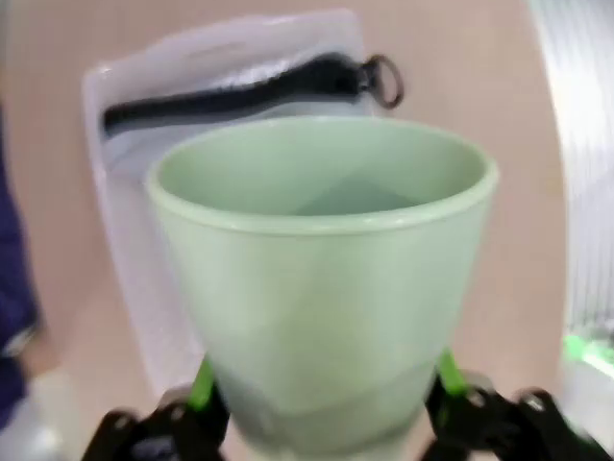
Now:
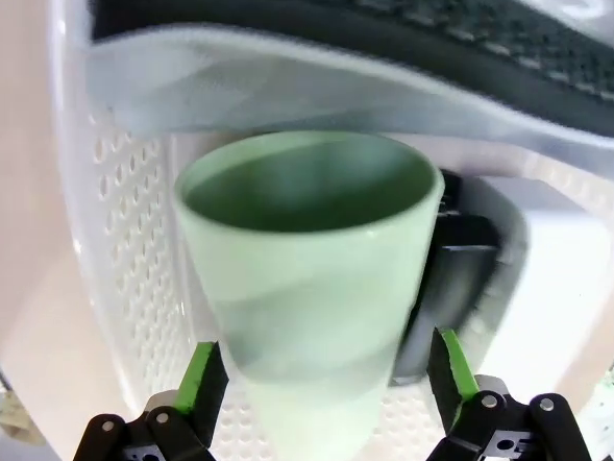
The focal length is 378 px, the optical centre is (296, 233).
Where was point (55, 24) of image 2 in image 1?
[92, 149]
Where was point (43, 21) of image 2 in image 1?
[85, 148]
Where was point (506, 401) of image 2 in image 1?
on the gripper
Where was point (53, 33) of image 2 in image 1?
[91, 154]
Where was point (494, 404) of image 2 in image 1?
on the gripper
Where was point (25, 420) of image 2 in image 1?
out of view
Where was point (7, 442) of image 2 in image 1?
out of view
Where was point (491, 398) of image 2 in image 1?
on the gripper
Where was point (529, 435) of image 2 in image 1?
on the gripper
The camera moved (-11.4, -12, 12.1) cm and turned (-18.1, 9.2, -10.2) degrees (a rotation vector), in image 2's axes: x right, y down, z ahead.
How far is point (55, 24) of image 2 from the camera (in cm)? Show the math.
In image 1: (92, 149)
Lens distortion: too large to triangulate
Depth by eye ≈ 13.8 cm
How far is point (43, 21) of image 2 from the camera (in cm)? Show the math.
In image 1: (85, 148)
Lens distortion: too large to triangulate
Depth by eye ≈ 13.6 cm
